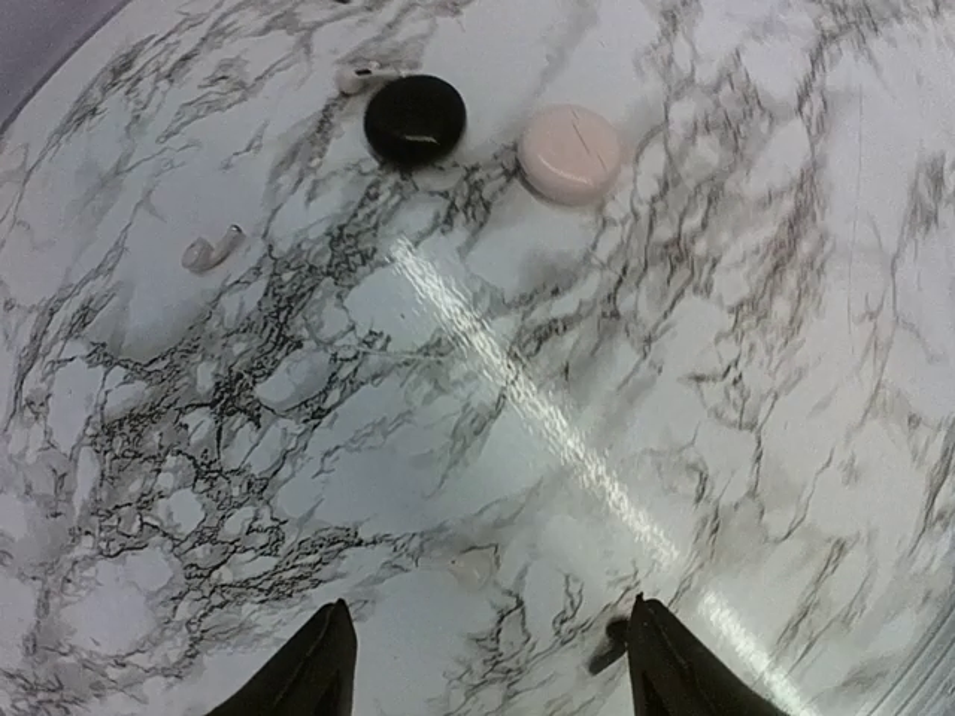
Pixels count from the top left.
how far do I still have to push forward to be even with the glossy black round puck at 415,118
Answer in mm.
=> roughly 177 millimetres
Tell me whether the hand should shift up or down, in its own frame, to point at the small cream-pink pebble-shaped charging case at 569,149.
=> up
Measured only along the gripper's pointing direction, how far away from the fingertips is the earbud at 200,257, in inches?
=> roughly 6.2 inches
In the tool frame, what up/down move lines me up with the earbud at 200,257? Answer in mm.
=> 46 millimetres up
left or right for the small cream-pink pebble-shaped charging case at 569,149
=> right
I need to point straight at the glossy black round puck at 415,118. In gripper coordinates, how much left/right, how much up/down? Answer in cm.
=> 3.4 centimetres to the left, 10.3 centimetres up
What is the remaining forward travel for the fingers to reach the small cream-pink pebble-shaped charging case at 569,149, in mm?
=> roughly 168 millimetres
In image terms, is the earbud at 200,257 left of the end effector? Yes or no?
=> yes
